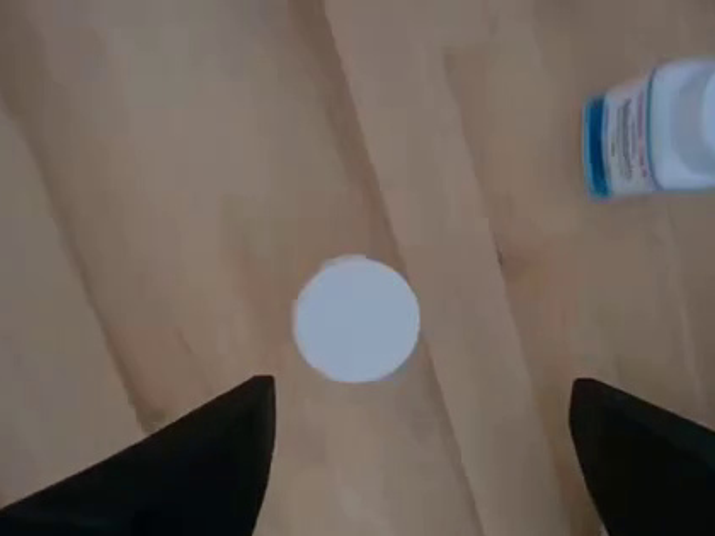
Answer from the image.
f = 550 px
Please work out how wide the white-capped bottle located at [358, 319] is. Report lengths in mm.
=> ~45 millimetres
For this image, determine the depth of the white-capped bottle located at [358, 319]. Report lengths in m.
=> ~0.196 metres
